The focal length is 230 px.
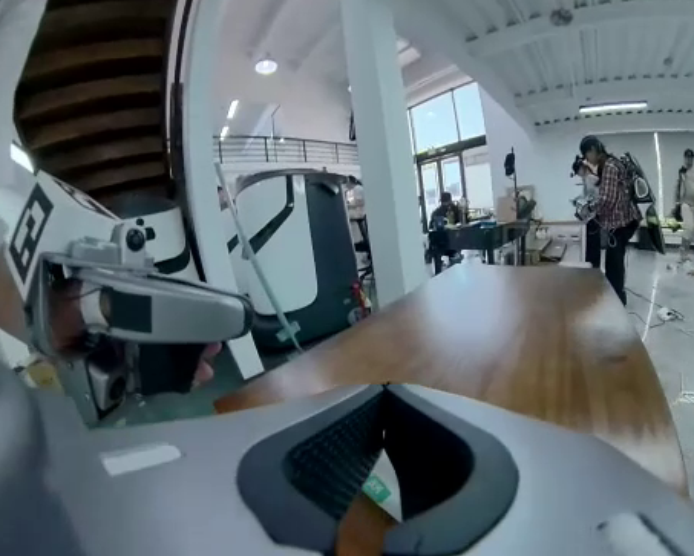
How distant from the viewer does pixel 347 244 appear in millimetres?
1510

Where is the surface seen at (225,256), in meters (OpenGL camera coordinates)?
(-0.496, 0.084, -0.912)

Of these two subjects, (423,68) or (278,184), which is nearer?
(278,184)

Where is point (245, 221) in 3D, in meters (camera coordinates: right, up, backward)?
(-0.587, 0.320, -1.287)

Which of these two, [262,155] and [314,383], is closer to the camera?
[314,383]

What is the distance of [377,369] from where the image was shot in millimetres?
377

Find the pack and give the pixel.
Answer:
(373, 484)

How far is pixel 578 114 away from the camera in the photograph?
8.218ft

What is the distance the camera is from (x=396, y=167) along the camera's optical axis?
1089 millimetres

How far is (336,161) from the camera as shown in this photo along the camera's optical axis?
7.261m

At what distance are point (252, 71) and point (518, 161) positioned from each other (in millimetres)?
7287

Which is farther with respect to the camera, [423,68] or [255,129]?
[255,129]

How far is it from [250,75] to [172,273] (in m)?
6.641

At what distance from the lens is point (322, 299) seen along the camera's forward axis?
142.1 centimetres

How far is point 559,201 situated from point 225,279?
6010 millimetres

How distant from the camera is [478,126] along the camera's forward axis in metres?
4.816

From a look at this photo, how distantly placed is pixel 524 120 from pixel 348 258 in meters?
4.738

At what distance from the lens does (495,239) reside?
1265mm
